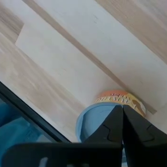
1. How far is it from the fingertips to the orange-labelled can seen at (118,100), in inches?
1.2 in.
